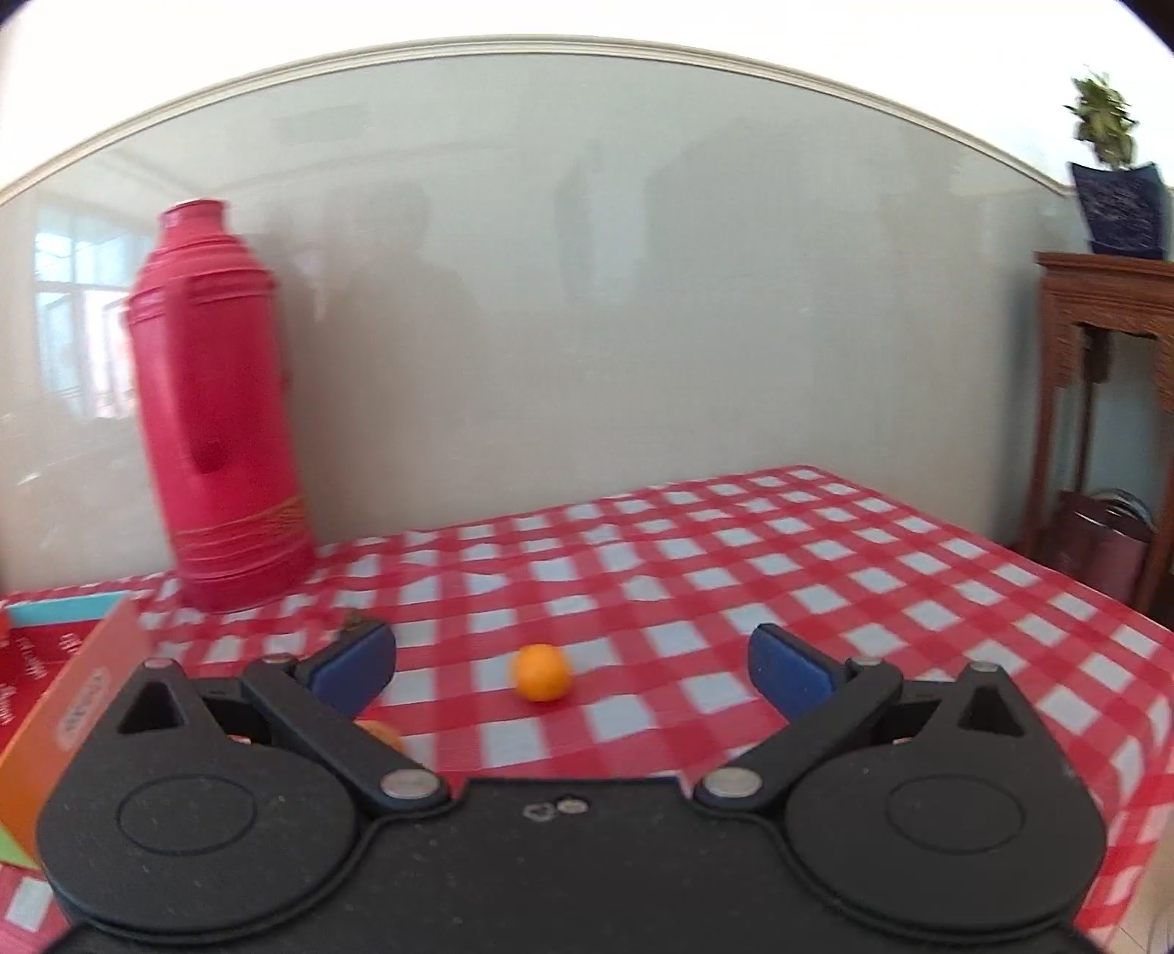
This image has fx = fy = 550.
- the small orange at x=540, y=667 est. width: 31mm
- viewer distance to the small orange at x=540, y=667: 277mm
